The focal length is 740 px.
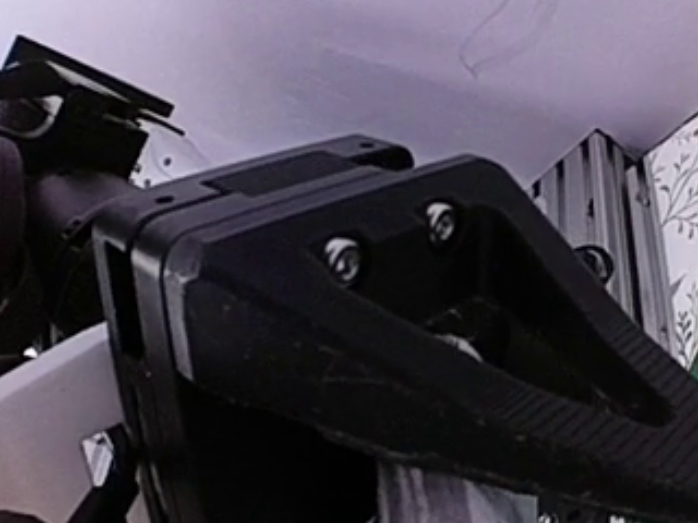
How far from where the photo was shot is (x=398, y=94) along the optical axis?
1.872 ft

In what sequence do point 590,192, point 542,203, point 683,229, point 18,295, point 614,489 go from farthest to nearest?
point 542,203, point 590,192, point 683,229, point 18,295, point 614,489

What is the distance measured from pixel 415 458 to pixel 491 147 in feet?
1.734

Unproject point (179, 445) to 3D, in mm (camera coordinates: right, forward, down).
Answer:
(-27, 111, 28)

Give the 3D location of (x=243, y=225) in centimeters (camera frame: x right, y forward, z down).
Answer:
(-1.4, 9.9, -0.5)

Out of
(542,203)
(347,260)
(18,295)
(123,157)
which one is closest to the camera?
(347,260)

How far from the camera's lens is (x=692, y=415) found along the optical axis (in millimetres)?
87

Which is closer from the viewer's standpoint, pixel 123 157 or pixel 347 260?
pixel 347 260

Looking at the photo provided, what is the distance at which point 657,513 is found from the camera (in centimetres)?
7.7

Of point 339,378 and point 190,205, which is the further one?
point 190,205

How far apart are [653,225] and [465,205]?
36.8cm

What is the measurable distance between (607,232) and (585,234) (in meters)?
0.023

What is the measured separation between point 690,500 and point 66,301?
0.140 metres

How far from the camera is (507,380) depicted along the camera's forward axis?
0.286 feet

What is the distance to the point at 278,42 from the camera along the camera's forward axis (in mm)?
555

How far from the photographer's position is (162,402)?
0.363 ft

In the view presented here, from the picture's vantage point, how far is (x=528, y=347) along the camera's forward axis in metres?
0.112

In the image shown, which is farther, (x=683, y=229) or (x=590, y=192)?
(x=590, y=192)

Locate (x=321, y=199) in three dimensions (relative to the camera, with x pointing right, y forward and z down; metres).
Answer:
(-0.004, 0.108, -0.009)

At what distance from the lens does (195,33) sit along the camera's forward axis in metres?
0.562

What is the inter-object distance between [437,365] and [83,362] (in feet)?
0.224

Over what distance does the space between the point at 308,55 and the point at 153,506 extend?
476 mm

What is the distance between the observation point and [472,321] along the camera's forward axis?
118 millimetres
